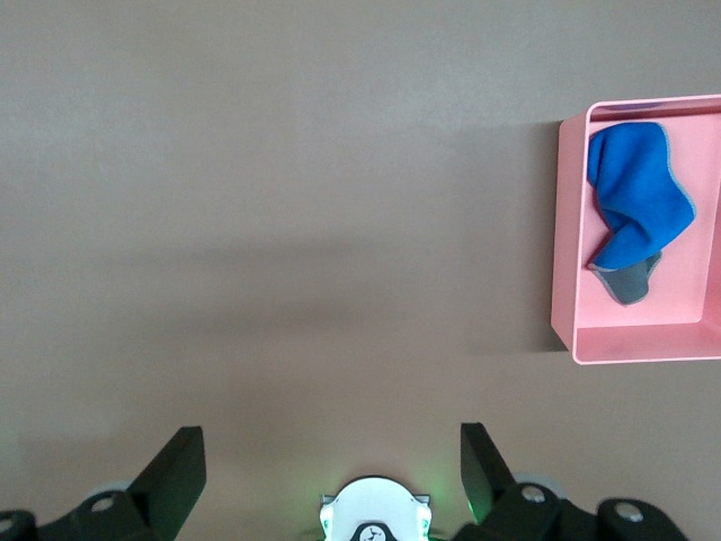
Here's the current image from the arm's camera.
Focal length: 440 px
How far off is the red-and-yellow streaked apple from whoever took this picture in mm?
I can't find the red-and-yellow streaked apple in this picture.

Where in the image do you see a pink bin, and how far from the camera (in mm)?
(569, 225), 563 mm

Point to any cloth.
(638, 198)

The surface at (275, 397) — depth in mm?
The distance from the camera to the surface at (275, 397) comes out to 704 mm.

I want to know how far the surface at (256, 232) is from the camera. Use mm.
The surface at (256, 232) has a depth from the camera of 640 mm.

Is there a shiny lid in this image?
No

